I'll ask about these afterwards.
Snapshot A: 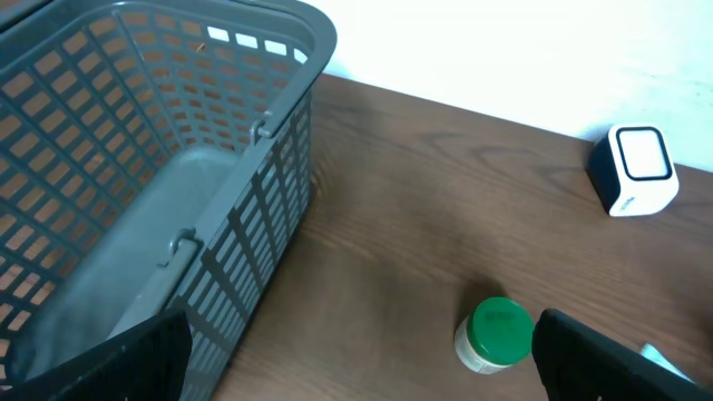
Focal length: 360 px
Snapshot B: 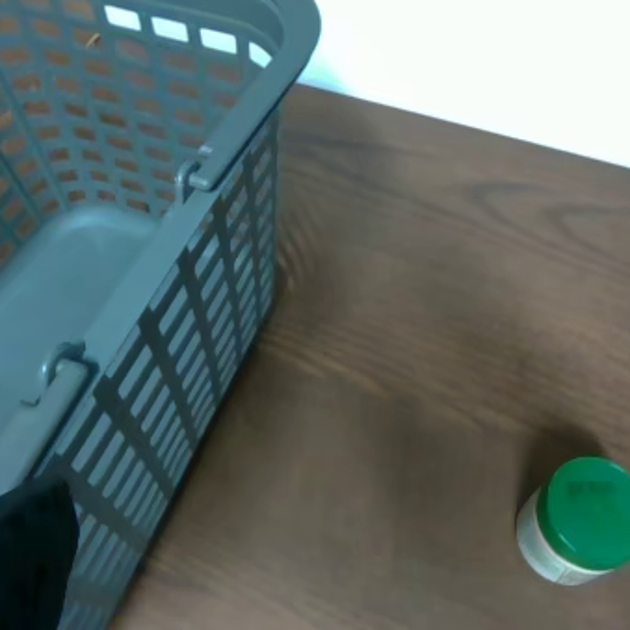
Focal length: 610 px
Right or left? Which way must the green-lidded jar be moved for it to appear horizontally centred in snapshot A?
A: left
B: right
A: left
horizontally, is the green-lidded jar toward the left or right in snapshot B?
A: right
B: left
A: right
